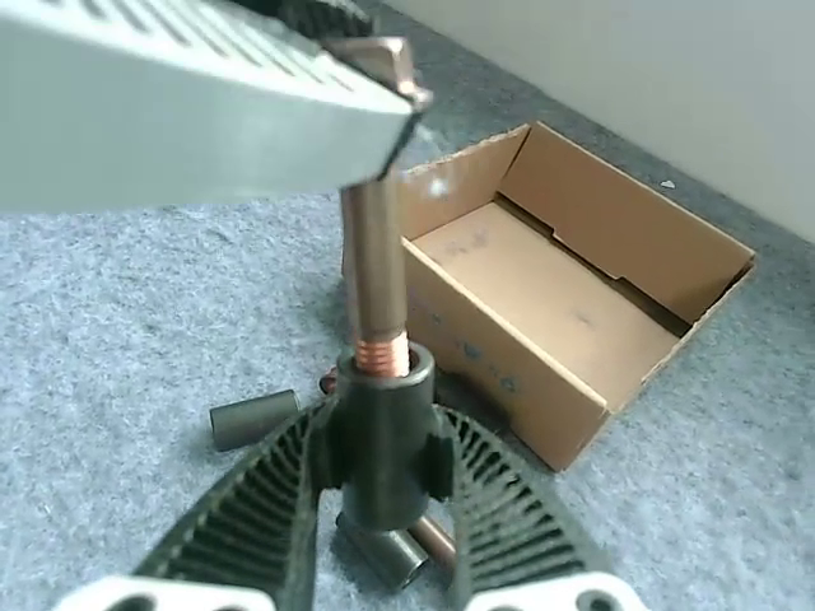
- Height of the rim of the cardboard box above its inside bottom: 5.0cm
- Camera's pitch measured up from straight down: 44°
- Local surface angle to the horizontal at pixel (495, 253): 1°
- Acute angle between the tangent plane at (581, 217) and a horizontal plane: 67°
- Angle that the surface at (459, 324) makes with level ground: 88°
